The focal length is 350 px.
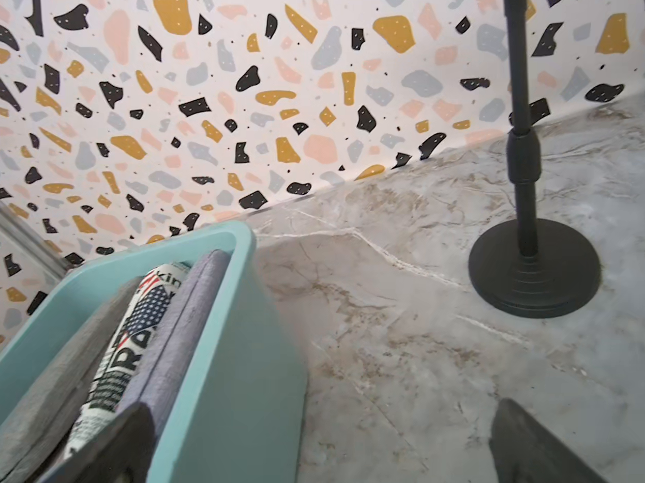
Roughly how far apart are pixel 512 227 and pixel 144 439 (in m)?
0.386

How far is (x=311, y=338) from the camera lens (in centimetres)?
40.5

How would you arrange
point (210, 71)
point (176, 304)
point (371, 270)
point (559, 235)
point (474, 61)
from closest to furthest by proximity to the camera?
point (176, 304), point (559, 235), point (371, 270), point (474, 61), point (210, 71)

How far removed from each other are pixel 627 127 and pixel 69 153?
89.0cm

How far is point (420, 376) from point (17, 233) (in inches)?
34.76

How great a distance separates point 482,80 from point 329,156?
26.1cm

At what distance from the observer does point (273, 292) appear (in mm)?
486

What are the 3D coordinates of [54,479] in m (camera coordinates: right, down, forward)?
(-0.052, 0.043, 0.070)

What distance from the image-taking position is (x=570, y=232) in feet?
1.136

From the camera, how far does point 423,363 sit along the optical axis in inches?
13.19

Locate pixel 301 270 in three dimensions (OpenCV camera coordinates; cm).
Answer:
(-3.0, 3.7, 49.1)

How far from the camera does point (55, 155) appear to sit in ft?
2.149

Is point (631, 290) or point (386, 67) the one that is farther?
point (386, 67)

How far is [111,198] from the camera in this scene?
27.90 inches

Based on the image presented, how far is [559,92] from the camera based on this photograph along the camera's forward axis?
0.503 m

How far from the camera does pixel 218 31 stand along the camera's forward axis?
1.628ft

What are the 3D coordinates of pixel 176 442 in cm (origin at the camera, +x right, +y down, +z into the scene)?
(-7.0, 9.0, 17.2)

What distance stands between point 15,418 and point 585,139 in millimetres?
629

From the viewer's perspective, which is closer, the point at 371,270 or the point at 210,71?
the point at 371,270

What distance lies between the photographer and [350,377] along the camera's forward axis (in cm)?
35.5

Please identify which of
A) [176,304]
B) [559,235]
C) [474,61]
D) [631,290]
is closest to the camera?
[176,304]

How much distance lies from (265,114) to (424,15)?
0.276m

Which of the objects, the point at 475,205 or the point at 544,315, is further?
the point at 475,205
